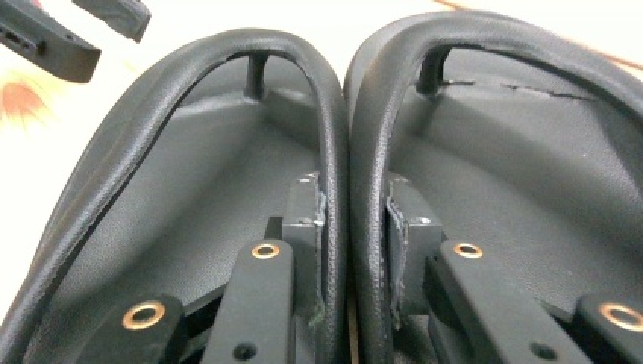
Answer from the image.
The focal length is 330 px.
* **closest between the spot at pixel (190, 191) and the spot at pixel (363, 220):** the spot at pixel (363, 220)
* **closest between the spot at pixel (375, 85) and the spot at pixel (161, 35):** the spot at pixel (375, 85)
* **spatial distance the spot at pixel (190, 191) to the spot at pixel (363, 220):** 10.6 cm
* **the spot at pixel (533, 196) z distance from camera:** 15.1 cm
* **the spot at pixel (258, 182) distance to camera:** 16.3 cm
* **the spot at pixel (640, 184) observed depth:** 14.5 cm
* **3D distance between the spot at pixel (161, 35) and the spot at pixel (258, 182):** 16.7 cm
